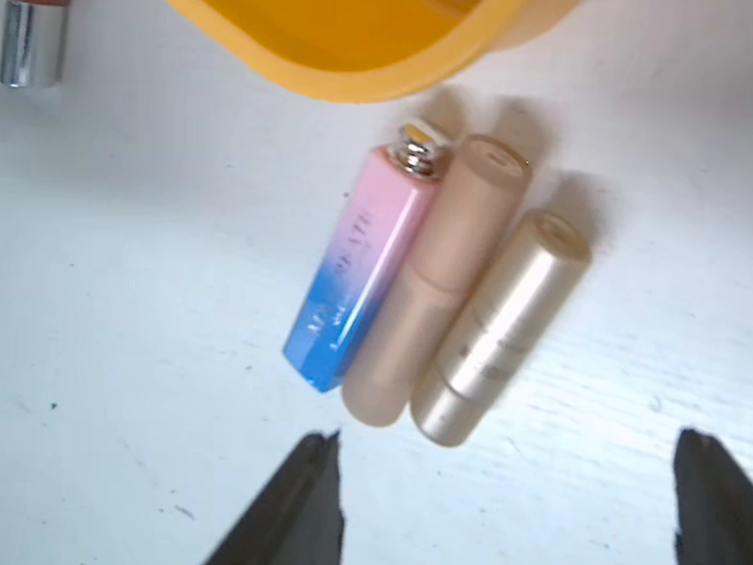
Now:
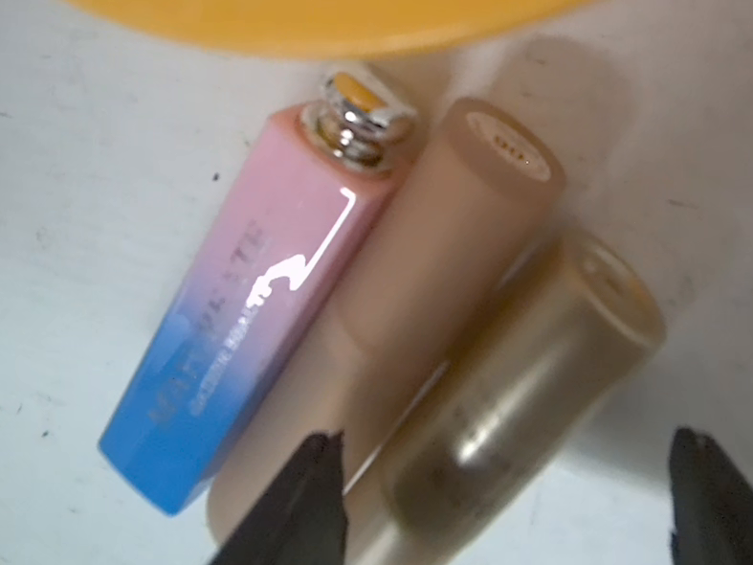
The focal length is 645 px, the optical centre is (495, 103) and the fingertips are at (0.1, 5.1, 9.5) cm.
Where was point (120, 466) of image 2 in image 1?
[295, 366]
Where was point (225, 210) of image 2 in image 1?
[349, 205]
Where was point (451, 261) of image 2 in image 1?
[469, 228]
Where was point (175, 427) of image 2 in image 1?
[326, 338]
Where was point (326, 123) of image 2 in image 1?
[401, 153]
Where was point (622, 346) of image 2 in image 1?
[564, 271]
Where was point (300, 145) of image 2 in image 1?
[387, 164]
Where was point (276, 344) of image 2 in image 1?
[379, 284]
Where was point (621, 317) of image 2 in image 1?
[567, 257]
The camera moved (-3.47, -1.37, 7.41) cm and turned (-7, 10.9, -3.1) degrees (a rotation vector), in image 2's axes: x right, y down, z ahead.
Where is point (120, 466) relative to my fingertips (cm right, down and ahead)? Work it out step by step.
Match in image 1: (295, 366)
Lens distortion: small
Without the rotation = (295, 366) rotated by (7, -10.9, 3.1) degrees = (149, 281)
Parallax in y = 281 − 466 = -185 px
Pixels from centre = 281 − 103 = 178 px
Depth = (focal length × move down − pixels from centre × move ahead) / parallax = (645 × (-1.37) − 178 × 7.41) / (-185) = (-883.65 − 1318.98) / (-185) = -2202.63 / (-185) = 11.9 cm
Right of the camera ≈ -7.0 cm
Down from the camera ≈ 6.3 cm
Offset = (right, down, depth) − fingertips = (-7.0, 6.3, 11.9) − (0.1, 5.1, 9.5) = (-7.1, 1.2, 2.4) cm
Would the fingertips close on that exact spot? no
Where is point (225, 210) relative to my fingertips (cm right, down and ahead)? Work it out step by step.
Match in image 1: (349, 205)
Lens distortion: small
Without the rotation = (349, 205) rotated by (7, -10.9, 3.1) degrees = (211, 117)
Parallax in y = 117 − 210 = -93 px
Pixels from centre = 117 − 103 = 14 px
Depth = (focal length × move down − pixels from centre × move ahead) / parallax = (645 × (-1.37) − 14 × 7.41) / (-93) = (-883.65 − 103.74) / (-93) = -987.39 / (-93) = 10.6 cm
Right of the camera ≈ -4.5 cm
Down from the camera ≈ 1.6 cm
Offset = (right, down, depth) − fingertips = (-4.5, 1.6, 10.6) − (0.1, 5.1, 9.5) = (-4.6, -3.5, 1.1) cm
Would the fingertips close on that exact spot? no
